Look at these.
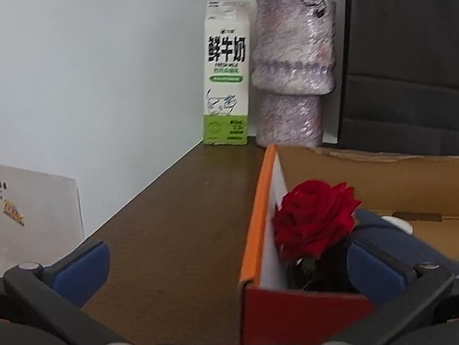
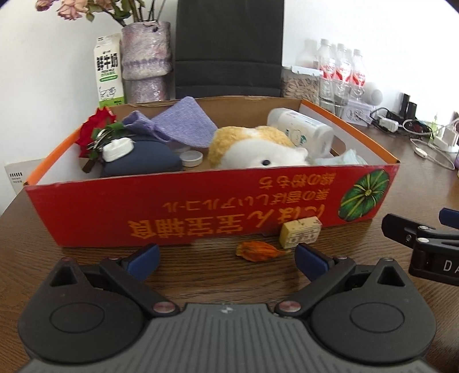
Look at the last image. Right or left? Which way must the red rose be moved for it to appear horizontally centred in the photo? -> right
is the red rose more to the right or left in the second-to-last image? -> right
